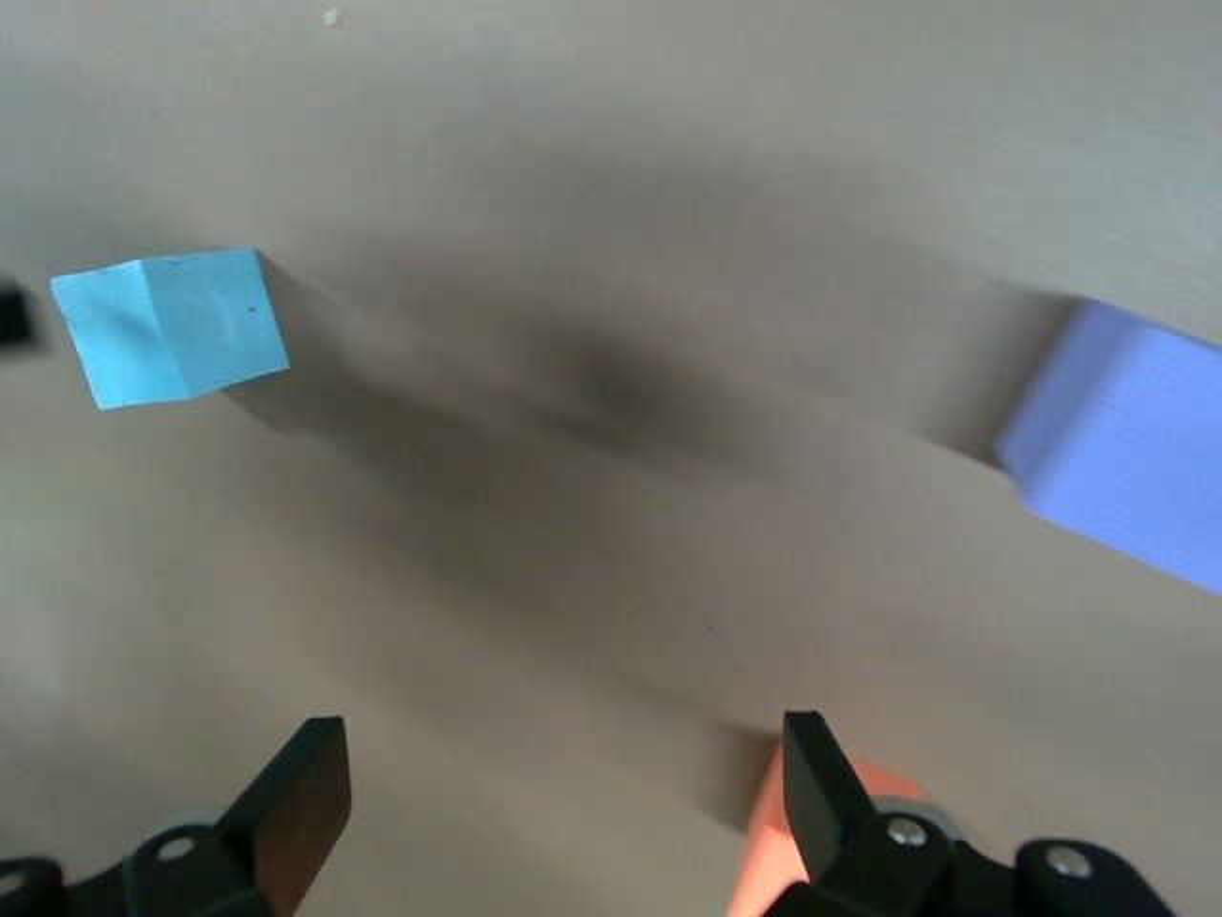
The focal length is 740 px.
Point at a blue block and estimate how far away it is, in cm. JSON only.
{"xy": [168, 325], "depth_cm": 31.0}
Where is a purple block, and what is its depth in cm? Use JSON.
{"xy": [1127, 469], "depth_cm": 20.2}
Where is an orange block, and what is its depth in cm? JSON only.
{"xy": [770, 856], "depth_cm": 29.1}
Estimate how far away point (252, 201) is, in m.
0.34
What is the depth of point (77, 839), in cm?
59.8
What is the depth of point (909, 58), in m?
0.24
